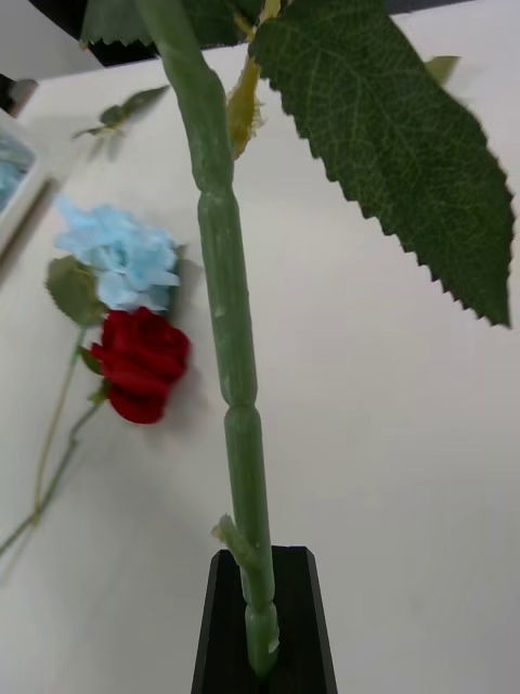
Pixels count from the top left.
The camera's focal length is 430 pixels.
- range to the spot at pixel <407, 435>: 25.3 centimetres
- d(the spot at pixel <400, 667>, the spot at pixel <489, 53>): 41.7 centimetres
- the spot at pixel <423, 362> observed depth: 26.4 centimetres
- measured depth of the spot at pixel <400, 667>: 21.5 centimetres
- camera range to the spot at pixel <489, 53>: 32.3 centimetres
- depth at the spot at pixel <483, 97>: 31.1 centimetres
